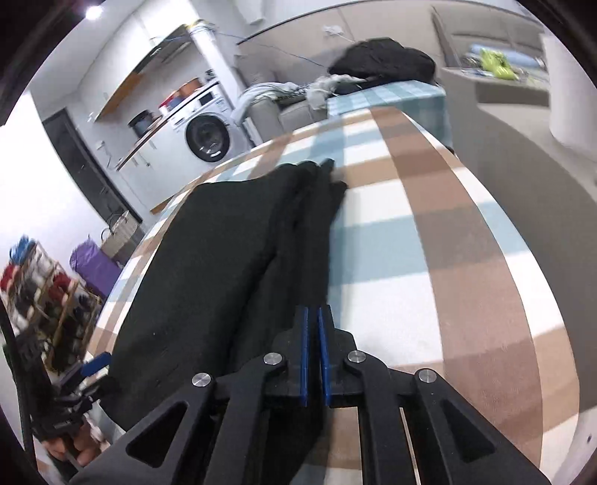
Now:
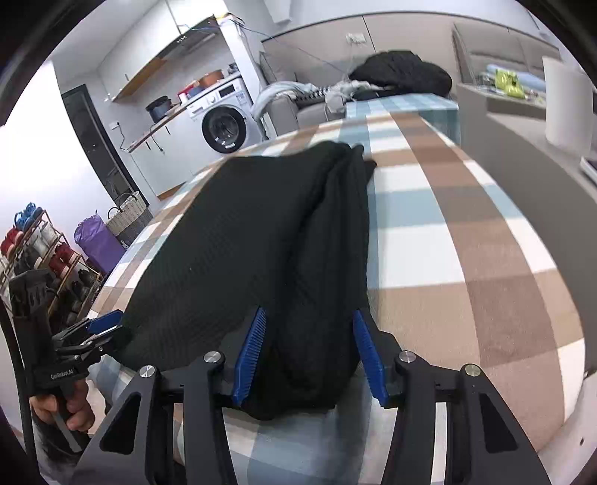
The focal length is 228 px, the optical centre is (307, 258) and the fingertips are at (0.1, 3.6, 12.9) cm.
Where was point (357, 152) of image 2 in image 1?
[324, 170]
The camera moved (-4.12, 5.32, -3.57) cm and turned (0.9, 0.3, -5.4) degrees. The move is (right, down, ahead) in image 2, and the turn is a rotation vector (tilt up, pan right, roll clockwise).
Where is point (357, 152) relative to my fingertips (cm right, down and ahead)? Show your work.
Match in image 1: (324, 170)
Lens distortion: too large to triangulate
Estimated depth ≈ 28.9 cm
Right of the camera ≈ 7.0 cm
Down from the camera ≈ -14.9 cm
Offset = (right, down, depth) - fingertips = (7.0, -14.9, 28.9) - (0.1, 3.6, 12.9) = (6.9, -18.5, 16.0) cm
Would closing now pinch that exact spot? no
